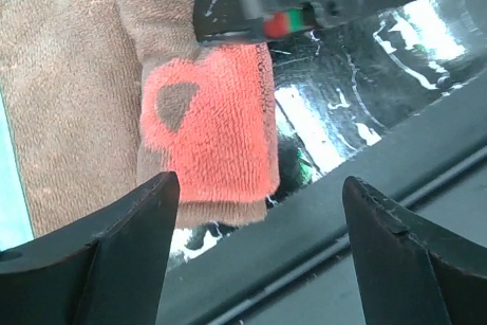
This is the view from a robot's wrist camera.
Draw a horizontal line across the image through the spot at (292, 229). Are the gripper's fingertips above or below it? Above
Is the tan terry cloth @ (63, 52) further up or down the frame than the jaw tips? Up
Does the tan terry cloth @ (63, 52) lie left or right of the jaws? Left
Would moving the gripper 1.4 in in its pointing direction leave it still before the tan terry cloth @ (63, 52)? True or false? True
